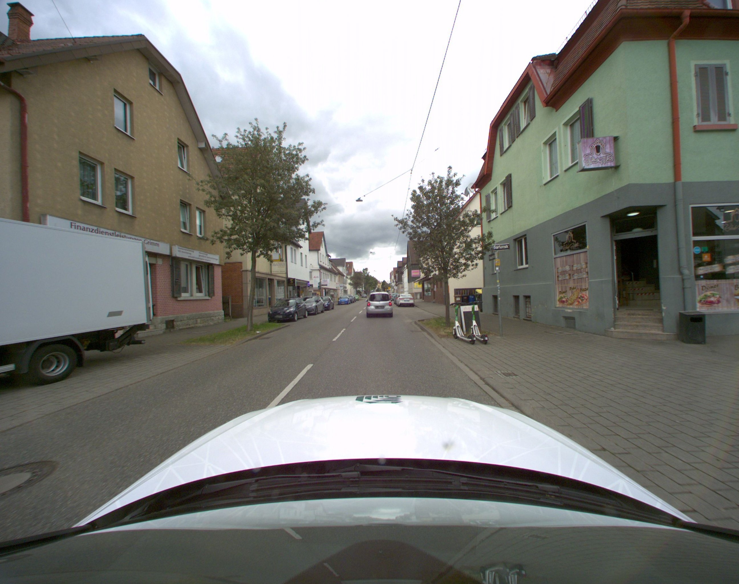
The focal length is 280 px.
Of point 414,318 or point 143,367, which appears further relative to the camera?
point 414,318

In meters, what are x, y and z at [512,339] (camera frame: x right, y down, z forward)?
(4.04, 1.42, 8.08)

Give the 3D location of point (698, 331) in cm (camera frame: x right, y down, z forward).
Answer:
(808, 101, 689)

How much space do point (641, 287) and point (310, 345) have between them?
12716mm

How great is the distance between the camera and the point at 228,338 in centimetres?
1023

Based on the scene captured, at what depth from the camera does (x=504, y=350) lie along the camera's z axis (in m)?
6.99

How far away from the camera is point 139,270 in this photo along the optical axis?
7.21 meters

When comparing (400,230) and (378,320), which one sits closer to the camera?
(400,230)

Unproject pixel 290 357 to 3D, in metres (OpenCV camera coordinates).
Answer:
(-2.09, 1.65, 6.88)

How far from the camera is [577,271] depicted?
9101 mm

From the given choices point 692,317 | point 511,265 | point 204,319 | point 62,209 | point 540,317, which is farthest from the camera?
point 204,319

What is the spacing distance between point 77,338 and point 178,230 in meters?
8.67

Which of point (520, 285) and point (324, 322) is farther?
point (324, 322)

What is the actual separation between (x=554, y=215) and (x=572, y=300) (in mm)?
3082

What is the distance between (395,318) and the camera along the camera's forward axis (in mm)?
16285

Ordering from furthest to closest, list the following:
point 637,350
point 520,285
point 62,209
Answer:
point 520,285, point 62,209, point 637,350

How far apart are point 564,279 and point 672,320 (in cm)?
316

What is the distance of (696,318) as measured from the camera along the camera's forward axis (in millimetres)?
6657

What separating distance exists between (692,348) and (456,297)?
17.7m

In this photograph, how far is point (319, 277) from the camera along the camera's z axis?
142ft

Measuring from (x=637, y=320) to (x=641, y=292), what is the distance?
4.37m

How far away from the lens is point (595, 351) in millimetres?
6308

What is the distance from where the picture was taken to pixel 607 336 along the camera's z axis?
25.7 ft
